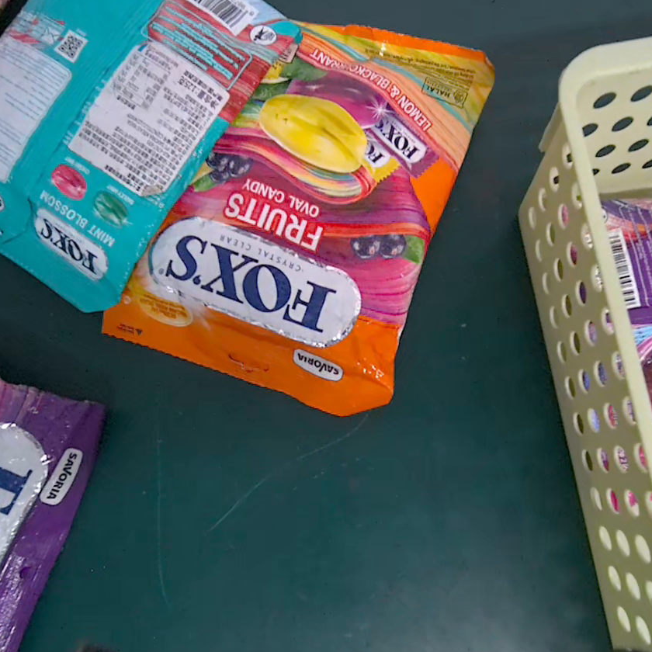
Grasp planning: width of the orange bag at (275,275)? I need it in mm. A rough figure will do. 109
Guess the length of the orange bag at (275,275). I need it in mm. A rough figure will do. 172
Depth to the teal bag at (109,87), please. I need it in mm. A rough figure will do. 233
